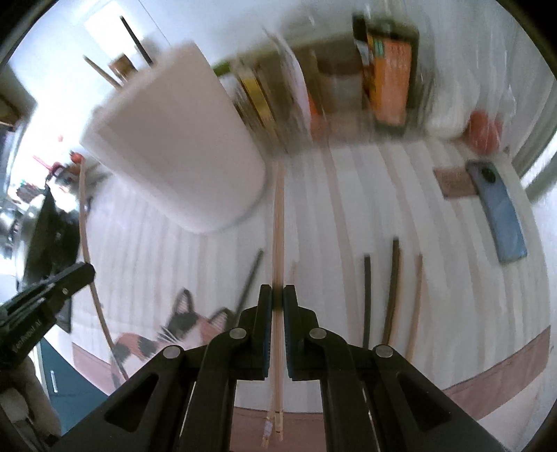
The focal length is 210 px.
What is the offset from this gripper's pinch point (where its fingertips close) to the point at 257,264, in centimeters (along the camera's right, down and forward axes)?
(-2.5, -0.4, 11.4)

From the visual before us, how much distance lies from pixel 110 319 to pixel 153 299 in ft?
0.441

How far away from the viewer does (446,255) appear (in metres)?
0.188

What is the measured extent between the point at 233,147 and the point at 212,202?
2.45 inches

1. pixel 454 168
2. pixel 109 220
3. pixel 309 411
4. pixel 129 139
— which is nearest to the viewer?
pixel 129 139

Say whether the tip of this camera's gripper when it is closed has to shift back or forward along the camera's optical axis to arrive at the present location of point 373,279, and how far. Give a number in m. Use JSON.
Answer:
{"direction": "forward", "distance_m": 0.076}

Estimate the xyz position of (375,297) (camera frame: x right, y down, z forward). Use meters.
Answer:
(0.100, 0.063, 0.198)

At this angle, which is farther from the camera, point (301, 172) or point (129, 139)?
point (301, 172)

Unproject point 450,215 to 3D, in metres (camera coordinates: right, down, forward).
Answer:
(0.211, -0.024, 0.199)

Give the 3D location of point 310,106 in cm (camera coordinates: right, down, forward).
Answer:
(3.8, -15.6, 22.4)

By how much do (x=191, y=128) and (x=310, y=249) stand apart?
17.1cm

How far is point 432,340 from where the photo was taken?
16.2cm

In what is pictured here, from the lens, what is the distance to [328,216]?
0.242 m

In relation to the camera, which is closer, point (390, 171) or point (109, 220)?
point (390, 171)

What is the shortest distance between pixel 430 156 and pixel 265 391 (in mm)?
362

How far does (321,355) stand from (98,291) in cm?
45.2

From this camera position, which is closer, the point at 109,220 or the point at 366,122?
the point at 366,122

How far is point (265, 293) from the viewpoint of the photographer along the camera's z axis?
0.362ft

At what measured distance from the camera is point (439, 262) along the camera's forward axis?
18.8 centimetres

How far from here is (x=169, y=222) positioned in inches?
11.99

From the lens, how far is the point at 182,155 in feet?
0.520

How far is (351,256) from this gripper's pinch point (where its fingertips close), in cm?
11.9

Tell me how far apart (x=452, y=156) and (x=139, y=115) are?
0.366 m

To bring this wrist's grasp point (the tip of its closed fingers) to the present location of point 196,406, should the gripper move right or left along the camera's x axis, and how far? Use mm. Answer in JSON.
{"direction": "left", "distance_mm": 23}

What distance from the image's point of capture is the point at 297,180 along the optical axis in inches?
10.58

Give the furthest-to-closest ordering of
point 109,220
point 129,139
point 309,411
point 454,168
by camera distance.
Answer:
1. point 109,220
2. point 454,168
3. point 309,411
4. point 129,139

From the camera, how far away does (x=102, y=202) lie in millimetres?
407
